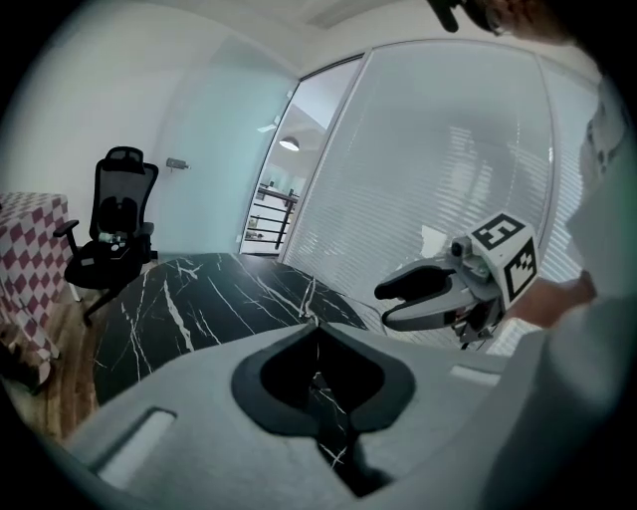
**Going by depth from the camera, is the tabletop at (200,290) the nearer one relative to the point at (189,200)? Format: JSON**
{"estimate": true}

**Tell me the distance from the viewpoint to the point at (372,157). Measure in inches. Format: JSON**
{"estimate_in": 24.9}

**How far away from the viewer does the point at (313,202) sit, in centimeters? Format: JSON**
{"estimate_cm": 86.9}

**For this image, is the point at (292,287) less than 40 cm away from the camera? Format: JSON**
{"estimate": false}

